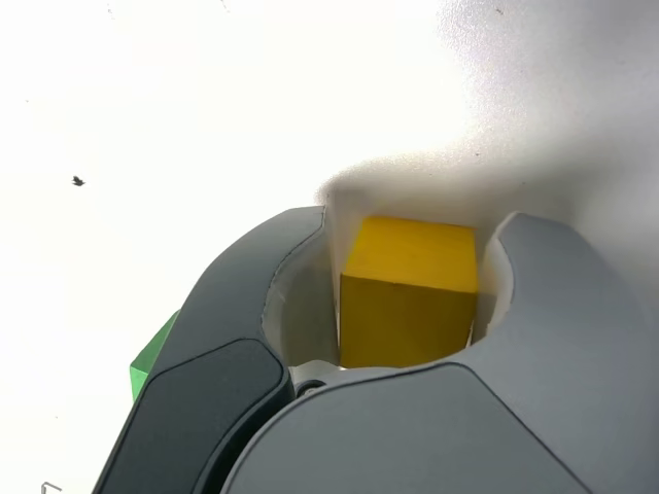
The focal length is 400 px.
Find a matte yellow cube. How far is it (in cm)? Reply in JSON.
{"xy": [409, 290], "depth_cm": 11.4}
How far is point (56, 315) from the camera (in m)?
0.242
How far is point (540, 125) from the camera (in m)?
0.121
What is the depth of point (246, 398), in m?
0.065
